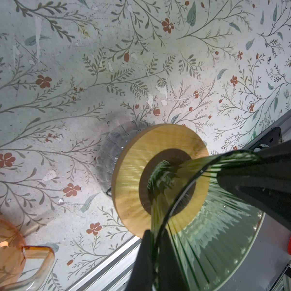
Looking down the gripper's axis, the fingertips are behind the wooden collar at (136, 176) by 4cm.
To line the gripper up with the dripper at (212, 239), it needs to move 5cm to the right.
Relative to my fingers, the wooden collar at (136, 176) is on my left.
